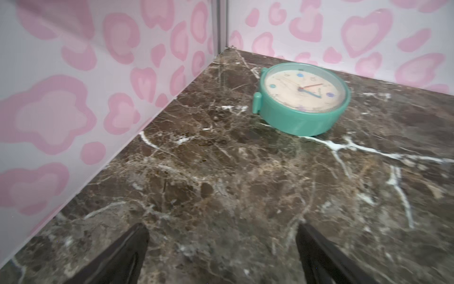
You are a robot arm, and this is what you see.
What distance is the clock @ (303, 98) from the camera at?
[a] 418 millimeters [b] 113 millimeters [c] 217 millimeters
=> c
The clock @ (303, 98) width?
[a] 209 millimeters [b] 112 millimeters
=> b
